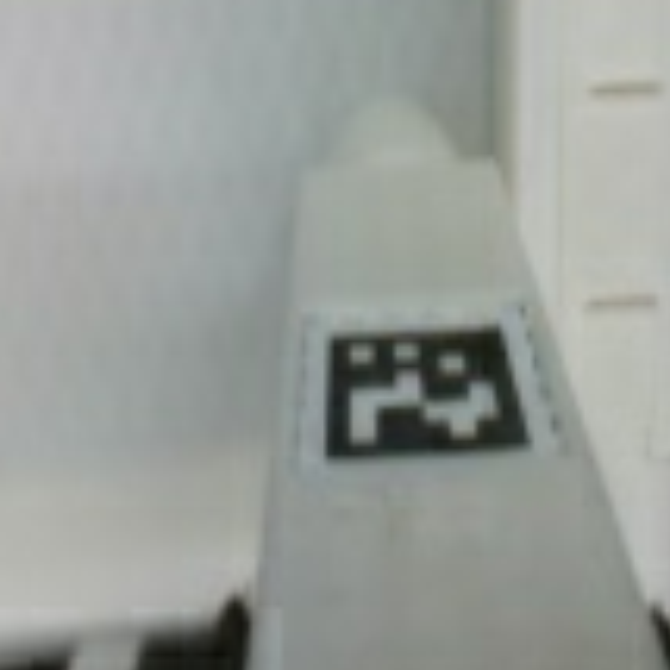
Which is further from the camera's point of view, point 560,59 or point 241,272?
point 241,272

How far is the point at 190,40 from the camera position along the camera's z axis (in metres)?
0.178

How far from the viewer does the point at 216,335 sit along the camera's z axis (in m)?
0.188

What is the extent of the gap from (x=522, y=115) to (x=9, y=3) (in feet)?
0.299

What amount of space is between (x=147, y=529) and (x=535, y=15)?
82 mm

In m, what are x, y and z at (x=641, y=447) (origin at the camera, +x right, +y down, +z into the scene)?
(0.052, 0.011, 0.165)

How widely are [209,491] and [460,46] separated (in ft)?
0.210

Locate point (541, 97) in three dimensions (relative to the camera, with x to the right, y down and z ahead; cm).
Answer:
(3.3, -2.1, 15.5)

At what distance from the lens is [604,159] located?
0.156 meters

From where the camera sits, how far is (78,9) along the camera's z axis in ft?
0.581

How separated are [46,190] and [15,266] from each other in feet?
0.033

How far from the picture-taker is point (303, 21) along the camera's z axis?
17.8 centimetres

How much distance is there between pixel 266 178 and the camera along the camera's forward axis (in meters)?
0.183

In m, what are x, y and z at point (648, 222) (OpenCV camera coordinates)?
(0.051, -0.010, 0.158)

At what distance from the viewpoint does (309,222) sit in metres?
0.124

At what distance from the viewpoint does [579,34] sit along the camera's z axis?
15.3 centimetres

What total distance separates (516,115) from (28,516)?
3.70 inches

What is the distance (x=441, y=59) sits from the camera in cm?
17.9

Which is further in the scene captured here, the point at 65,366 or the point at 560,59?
the point at 65,366
